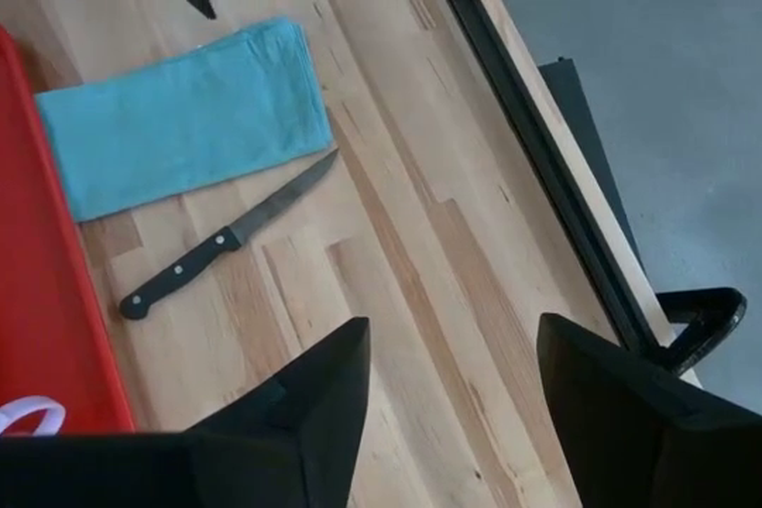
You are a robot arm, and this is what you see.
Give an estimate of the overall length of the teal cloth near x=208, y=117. 22.5 centimeters
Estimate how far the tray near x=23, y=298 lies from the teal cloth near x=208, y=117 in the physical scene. 20.6 centimeters
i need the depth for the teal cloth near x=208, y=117 38.2 centimeters
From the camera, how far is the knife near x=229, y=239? 36.3 centimeters
